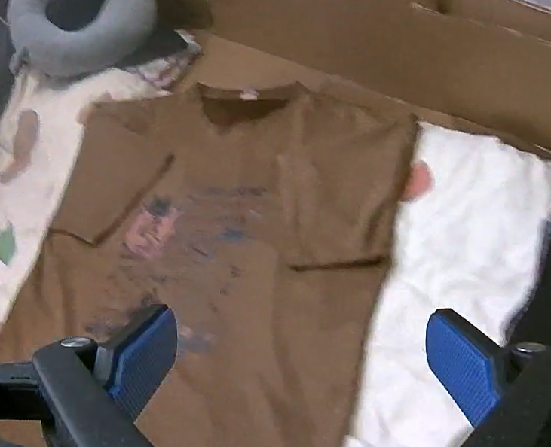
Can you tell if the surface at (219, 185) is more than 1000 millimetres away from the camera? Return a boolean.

False

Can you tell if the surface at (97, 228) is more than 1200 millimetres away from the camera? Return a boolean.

False

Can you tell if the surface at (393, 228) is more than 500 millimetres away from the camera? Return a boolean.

True

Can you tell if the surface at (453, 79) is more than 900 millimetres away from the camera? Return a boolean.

False

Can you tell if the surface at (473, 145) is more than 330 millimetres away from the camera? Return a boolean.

True

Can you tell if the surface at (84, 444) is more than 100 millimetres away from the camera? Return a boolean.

False

